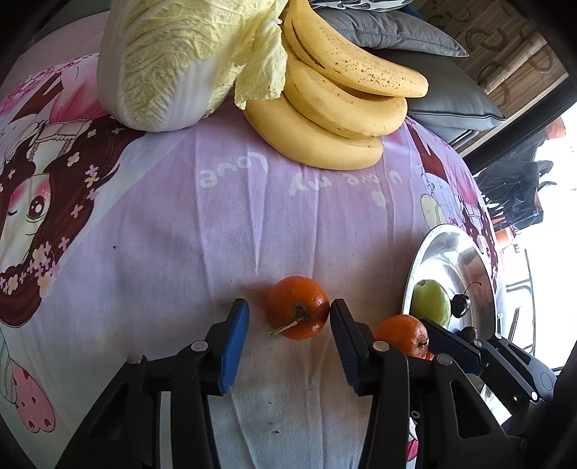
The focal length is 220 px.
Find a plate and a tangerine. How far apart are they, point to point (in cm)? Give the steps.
Plate: pixel (447, 256), depth ≈ 21.1 cm
Tangerine: pixel (297, 300), depth ≈ 11.3 cm
Gap in the image plane ≈ 18.4 cm
Depth gap = 21.1 - 11.3 = 9.8 cm
Total distance = √(gap in the image plane² + depth gap²) = √(18.4² + 9.8²) = 20.8 cm
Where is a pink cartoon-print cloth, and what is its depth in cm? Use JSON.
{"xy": [133, 238], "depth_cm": 11.1}
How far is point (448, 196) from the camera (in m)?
0.273
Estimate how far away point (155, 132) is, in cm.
13.5
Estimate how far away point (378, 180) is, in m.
0.208
